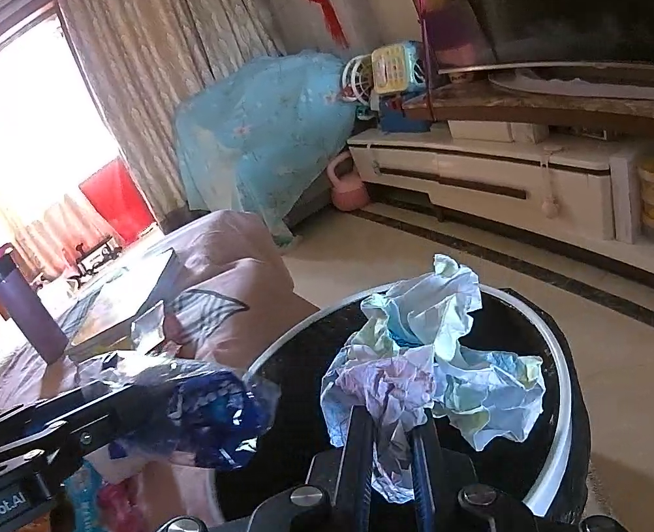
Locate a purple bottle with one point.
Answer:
(22,304)

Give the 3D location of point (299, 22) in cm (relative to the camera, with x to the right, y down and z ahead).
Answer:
(-20.8, -143.8, 206.3)

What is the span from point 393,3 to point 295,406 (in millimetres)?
1671

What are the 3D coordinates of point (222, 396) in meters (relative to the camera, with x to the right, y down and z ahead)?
(-0.049, 0.058, 0.175)

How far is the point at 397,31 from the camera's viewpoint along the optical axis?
1.488m

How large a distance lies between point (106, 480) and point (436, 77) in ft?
4.597

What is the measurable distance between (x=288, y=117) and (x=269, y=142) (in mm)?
142

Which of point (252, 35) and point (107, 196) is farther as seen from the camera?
point (107, 196)

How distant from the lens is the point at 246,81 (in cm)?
194.3

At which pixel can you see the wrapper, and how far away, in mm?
(208, 415), 173 mm

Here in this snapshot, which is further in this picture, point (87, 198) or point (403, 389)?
point (87, 198)

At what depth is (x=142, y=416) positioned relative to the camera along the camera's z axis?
0.161 metres

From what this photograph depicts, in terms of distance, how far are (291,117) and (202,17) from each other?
1.227m

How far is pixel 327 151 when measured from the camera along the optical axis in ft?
5.562

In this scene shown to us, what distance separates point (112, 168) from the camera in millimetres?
3256

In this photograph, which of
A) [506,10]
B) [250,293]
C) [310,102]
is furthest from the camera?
[310,102]

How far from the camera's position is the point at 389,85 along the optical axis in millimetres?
1401

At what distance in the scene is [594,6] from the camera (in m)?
0.663

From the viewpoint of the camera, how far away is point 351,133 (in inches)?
67.09
